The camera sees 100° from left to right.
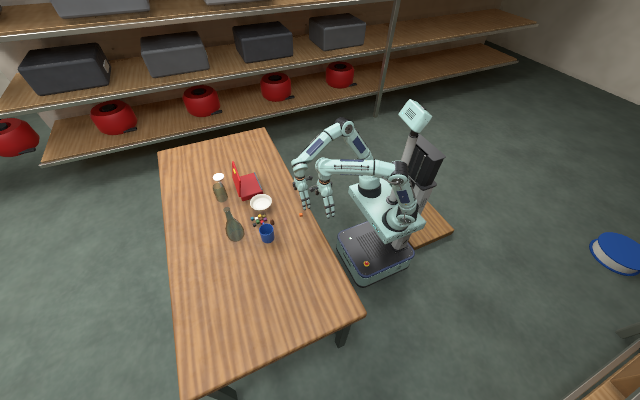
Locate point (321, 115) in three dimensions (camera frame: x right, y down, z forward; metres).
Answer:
(0.023, -1.301, 4.145)

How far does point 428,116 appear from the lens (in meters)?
1.335

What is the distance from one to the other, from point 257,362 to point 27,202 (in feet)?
11.071

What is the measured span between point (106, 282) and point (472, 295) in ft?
10.345

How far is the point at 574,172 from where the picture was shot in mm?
3371

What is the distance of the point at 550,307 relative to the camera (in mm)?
2249

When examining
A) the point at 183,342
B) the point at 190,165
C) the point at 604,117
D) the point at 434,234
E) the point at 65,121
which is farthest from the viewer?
the point at 604,117

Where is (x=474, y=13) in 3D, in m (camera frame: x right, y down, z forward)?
(2.564, -3.095, 4.470)

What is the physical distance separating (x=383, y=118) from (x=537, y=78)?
3.495 metres

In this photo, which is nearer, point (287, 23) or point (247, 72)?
point (247, 72)

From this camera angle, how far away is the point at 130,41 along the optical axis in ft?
9.740

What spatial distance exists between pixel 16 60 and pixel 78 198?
146.2cm

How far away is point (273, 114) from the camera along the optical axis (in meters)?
3.381

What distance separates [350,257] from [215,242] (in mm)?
1079

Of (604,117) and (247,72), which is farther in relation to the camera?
(604,117)

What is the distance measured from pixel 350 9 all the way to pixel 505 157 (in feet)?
9.484

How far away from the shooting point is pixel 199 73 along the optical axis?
9.278ft

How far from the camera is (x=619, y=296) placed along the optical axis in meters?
2.321

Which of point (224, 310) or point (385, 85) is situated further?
point (385, 85)

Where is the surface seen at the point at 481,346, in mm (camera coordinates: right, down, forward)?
(1226, 1112, 2044)

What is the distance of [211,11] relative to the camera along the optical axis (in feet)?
7.984

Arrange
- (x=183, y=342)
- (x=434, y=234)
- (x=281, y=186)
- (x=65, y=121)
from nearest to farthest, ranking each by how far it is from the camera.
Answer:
(x=183, y=342) < (x=281, y=186) < (x=434, y=234) < (x=65, y=121)

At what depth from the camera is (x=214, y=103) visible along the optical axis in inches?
127.31
